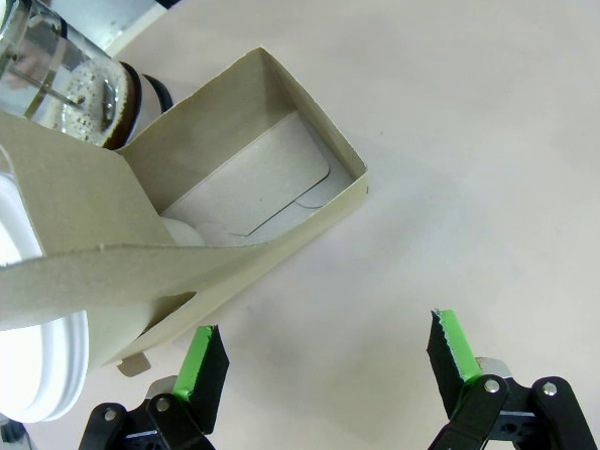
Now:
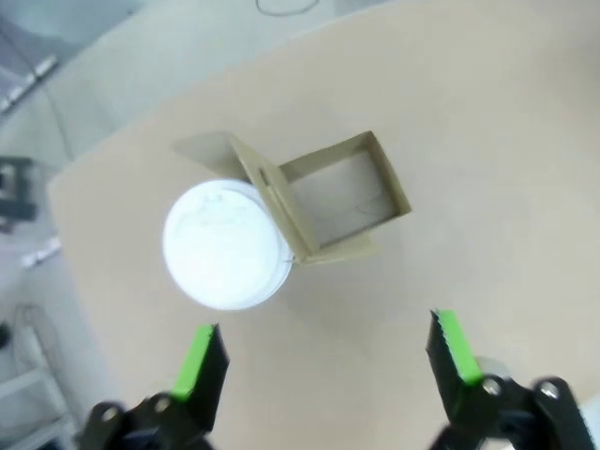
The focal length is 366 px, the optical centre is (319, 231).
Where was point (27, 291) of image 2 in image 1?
hidden
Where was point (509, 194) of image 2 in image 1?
[535, 126]
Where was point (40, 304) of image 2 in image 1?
hidden
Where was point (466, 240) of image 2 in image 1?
[488, 214]
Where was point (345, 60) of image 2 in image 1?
[246, 6]
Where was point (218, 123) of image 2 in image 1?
hidden
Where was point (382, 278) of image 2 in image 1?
[363, 309]
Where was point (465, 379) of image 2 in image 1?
on the gripper
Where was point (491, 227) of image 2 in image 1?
[522, 184]
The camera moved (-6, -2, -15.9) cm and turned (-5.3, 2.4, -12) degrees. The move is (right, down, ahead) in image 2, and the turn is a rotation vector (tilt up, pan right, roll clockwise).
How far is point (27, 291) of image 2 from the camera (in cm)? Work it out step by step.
Match in image 1: hidden, so can't triangulate
Depth: about 148.9 cm
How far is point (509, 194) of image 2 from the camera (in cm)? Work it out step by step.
Match in image 1: (535, 126)
Lens distortion: too large to triangulate
Depth: about 38.4 cm
